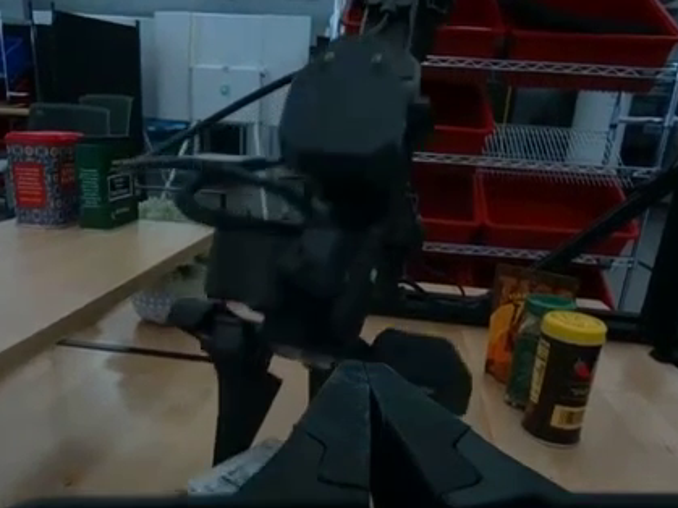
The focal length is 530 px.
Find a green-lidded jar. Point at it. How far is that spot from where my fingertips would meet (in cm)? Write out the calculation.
Where the fingertips would meet: pixel (369, 387), depth ≈ 11.0 cm
Green-lidded jar: pixel (541, 304), depth ≈ 47.7 cm
Forward = object depth − fingertip depth = 47.7 − 11.0 = 36.7 cm
Right of the fingertips ≈ 19.1 cm
Down from the fingertips ≈ -1.1 cm
Distance = √(forward² + right² + down²) = √(36.7² + 19.1² + (-1.1)²) = 41.4 cm
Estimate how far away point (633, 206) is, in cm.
65.4
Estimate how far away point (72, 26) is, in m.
3.485
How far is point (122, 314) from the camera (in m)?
0.675
